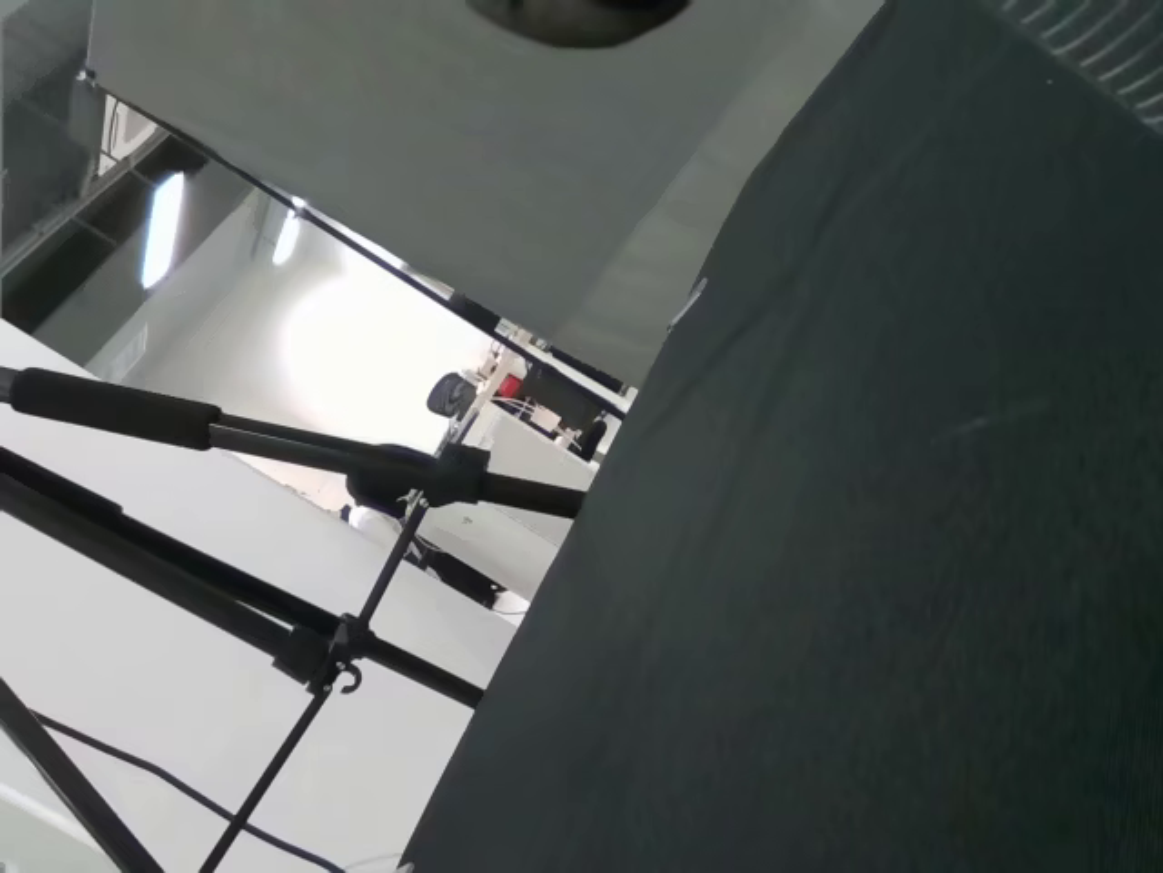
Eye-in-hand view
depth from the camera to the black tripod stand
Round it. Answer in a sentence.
The distance from the camera to the black tripod stand is 79 centimeters.
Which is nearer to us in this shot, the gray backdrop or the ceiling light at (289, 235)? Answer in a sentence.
Weighing the gray backdrop against the ceiling light at (289, 235) for camera distance, the nearer is the gray backdrop.
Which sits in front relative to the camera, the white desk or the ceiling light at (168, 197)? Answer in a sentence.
Between the ceiling light at (168, 197) and the white desk, the nearer to the camera turns out to be the white desk.
